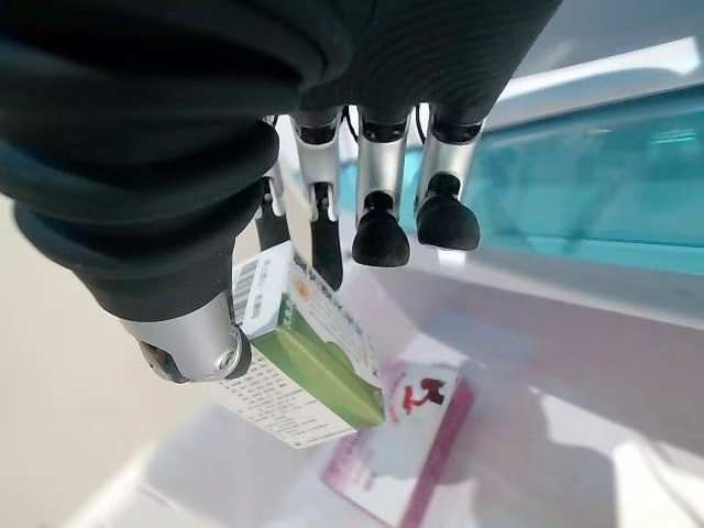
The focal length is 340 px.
Pick the farther one: the surface at column 333, row 380 or the surface at column 436, row 318. Answer: surface at column 436, row 318
How far into the scene is the box seen at column 303, row 370, counting from the camera, in m? Answer: 0.113
Please report the distance between the lens and the surface at column 172, row 190. Use m. Answer: 0.044
Quick one: how much further out is the surface at column 395, row 387 than the surface at column 332, row 393, in m? Answer: 0.178
I want to know how far the surface at column 242, row 301 is from the camera. Use m. Answer: 0.113
Depth estimate for the surface at column 285, row 263, please. Use m. Answer: 0.118
